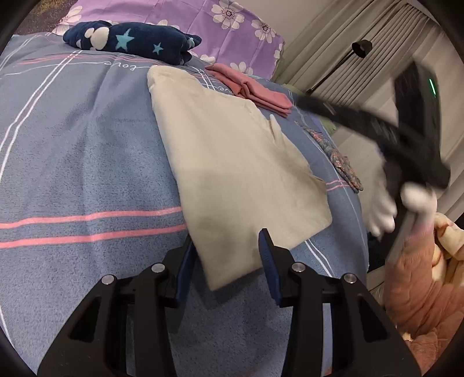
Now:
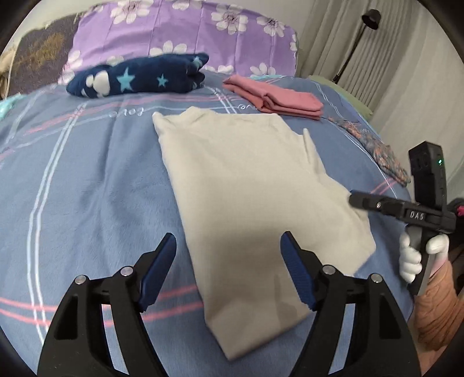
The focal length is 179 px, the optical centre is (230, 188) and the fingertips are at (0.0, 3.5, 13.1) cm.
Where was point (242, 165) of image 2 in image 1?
[219, 125]
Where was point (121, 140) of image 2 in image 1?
[113, 83]
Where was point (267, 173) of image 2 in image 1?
[239, 136]
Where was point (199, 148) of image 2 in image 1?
[188, 99]
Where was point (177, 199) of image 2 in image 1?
[164, 136]
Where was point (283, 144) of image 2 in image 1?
[255, 122]
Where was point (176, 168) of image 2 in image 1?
[167, 110]
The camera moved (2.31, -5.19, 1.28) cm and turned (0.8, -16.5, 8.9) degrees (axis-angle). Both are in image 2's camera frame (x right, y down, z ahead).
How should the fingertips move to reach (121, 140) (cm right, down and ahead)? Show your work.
Match in image 1: (113, 83)
Lens distortion: too large to triangulate
Depth ≈ 19.5 cm
Right of the camera ≈ -14.2 cm
Down from the camera ≈ -6.4 cm
From the fingertips = (right, down, depth) - fingertips = (-14.2, -6.4, 19.5) - (0.0, 3.5, 13.1) = (-14.2, -9.9, 6.4) cm
Between the fingers? no
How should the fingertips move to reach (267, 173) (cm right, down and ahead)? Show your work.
Match in image 1: (239, 136)
Lens distortion: small
With the camera's turn undone = (239, 136) rotated by (-0.8, 16.5, -8.9) degrees = (284, 131)
Shift in y = 131 - 173 = -42 px
Pixels from centre = 131 - 188 = -57 px
Depth = (focal length * move down - pixels from centre * move ahead) / shift = (179 * (-5.19) - (-57) * 1.28) / (-42) = (-929.01 - (-72.96)) / (-42) = -856.05 / (-42) = 20.4 cm
Right of the camera = (x - centre x) * depth / focal length = (267 - 230) * 20.4 / 179 = 4.2 cm
Down from the camera = (y - centre y) * depth / focal length = (173 - 188) * 20.4 / 179 = -1.7 cm
From the fingertips = (right, down, depth) - fingertips = (4.2, -1.7, 20.4) - (0.0, 3.5, 13.1) = (4.2, -5.2, 7.3) cm
Between the fingers? no
